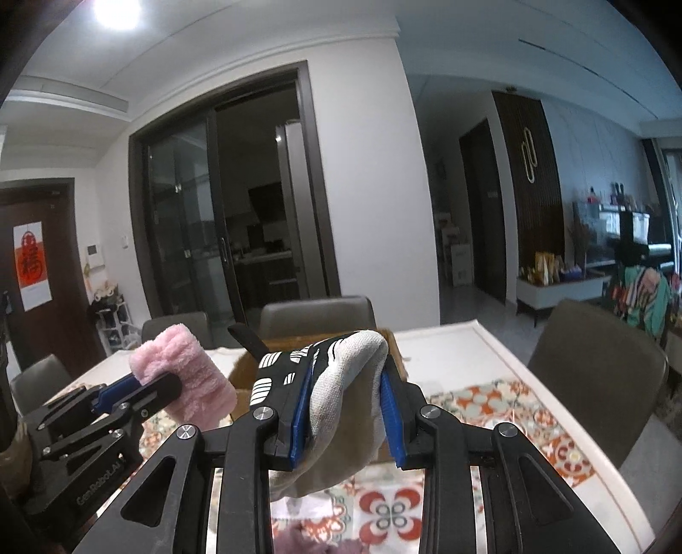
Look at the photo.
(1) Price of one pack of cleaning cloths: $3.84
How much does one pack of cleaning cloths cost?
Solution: One pack of cleaning cloths costs $3.84.
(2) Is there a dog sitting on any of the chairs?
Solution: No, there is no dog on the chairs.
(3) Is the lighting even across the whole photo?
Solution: No, the ceiling light at the top left is very bright while the room behind the sliding door is dark.
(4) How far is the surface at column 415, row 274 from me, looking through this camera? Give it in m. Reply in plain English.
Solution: Roughly 1.48 metres.
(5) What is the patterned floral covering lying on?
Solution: The table.
